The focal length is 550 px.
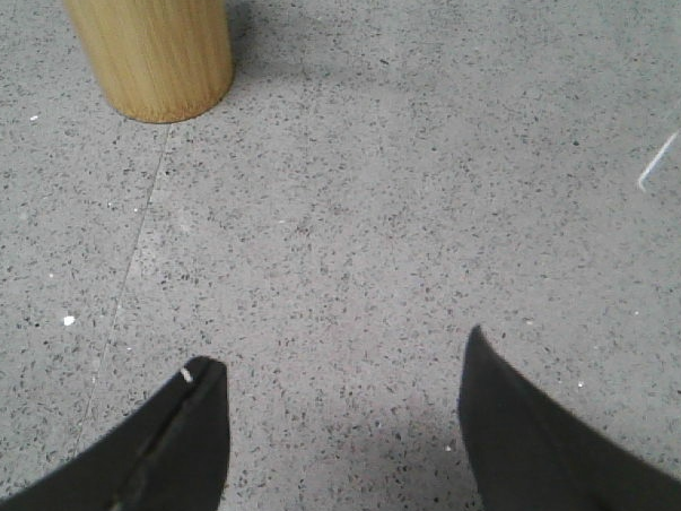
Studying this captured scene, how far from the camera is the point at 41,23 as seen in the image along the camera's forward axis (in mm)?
361

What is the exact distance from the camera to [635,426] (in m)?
0.251

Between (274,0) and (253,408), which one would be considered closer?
(253,408)

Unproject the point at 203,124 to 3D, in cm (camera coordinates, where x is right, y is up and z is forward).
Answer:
(-8.0, 7.7, 32.5)

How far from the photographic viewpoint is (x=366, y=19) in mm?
373

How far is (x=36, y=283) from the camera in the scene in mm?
274

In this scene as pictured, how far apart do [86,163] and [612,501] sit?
30.9 centimetres

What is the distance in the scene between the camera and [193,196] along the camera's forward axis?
301 millimetres

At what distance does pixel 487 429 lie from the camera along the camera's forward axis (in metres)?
0.099

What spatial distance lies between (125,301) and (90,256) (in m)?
0.033

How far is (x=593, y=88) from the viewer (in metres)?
0.349

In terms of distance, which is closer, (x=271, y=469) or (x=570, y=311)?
(x=271, y=469)

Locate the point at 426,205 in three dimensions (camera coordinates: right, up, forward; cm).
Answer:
(4.7, 2.7, 30.3)

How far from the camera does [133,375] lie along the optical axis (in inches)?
9.99

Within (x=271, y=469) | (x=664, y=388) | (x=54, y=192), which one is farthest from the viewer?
(x=54, y=192)

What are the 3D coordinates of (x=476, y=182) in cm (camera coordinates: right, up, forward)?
(7.6, 4.1, 31.1)

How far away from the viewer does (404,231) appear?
0.968 ft

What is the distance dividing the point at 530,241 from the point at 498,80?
4.56 inches

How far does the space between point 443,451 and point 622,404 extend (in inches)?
3.35

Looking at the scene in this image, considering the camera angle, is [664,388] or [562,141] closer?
[664,388]

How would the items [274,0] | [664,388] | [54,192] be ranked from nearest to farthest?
[664,388], [54,192], [274,0]

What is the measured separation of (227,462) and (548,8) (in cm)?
38.0

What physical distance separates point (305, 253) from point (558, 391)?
0.444 feet
